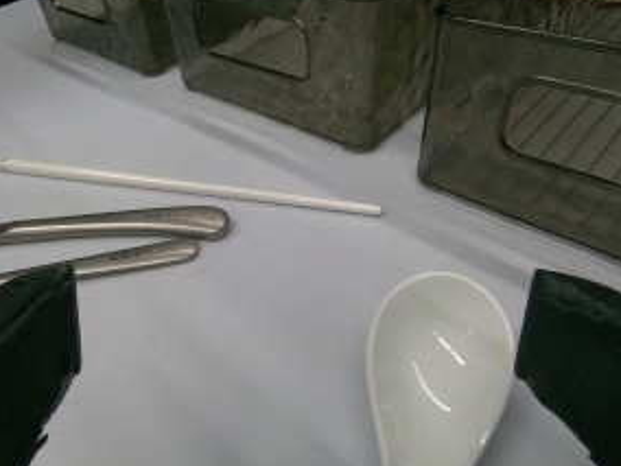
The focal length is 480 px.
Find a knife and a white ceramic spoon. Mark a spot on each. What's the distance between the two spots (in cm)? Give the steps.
Knife: pixel (200, 222), depth ≈ 21.6 cm
White ceramic spoon: pixel (440, 338), depth ≈ 14.8 cm
Offset in the image plane ≈ 9.1 cm
Depth offset = 21.6 - 14.8 = 6.8 cm
Distance = sqrt(offset in the image plane^2 + depth offset^2) = sqrt(9.1^2 + 6.8^2) = 11.4 cm
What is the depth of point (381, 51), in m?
0.21
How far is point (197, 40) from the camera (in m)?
0.28
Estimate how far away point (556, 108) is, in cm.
24.6
